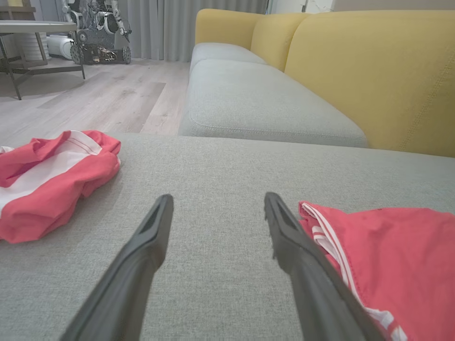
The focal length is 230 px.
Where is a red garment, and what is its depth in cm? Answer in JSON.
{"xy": [29, 183], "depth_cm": 23.0}
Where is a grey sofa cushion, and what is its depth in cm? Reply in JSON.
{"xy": [248, 103], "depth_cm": 71.1}
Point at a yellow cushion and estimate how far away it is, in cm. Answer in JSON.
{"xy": [414, 70], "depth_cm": 58.7}
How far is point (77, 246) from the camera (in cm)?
22.7
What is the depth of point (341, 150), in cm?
46.5
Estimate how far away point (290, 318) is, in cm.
19.0
